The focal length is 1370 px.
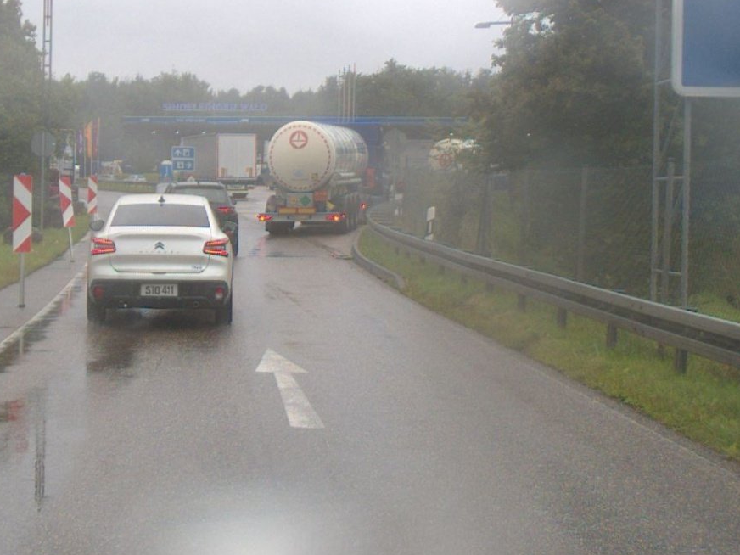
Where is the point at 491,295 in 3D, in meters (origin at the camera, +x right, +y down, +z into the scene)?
(1.69, 0.24, 19.44)

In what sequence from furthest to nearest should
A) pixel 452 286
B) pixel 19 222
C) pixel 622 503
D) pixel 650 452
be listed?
pixel 452 286 → pixel 19 222 → pixel 650 452 → pixel 622 503

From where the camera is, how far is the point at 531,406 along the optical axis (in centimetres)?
1061

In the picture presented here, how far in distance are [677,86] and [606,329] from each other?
2.77 metres

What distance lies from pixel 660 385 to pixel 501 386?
4.26 feet

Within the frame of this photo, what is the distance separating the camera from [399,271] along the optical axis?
23839 millimetres

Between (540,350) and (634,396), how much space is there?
10.8 feet

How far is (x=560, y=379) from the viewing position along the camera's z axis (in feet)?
41.1

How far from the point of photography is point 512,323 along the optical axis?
55.0 ft

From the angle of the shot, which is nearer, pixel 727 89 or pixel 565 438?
pixel 565 438

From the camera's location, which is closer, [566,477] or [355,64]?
[566,477]

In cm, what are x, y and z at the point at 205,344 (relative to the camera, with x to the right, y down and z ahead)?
(-182, 70, 1514)

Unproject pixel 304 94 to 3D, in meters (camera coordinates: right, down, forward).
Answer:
(-1.94, -5.18, 40.49)

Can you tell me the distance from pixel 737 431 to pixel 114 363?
790 cm

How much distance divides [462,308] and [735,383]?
8.08 meters

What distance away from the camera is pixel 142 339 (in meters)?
15.4

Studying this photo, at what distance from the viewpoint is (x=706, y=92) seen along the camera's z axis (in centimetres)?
1434

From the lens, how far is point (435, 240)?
2366cm

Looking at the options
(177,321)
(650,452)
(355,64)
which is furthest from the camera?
(355,64)

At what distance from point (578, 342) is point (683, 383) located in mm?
3446

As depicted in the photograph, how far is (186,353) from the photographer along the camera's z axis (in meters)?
15.4

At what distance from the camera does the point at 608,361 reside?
42.5 ft
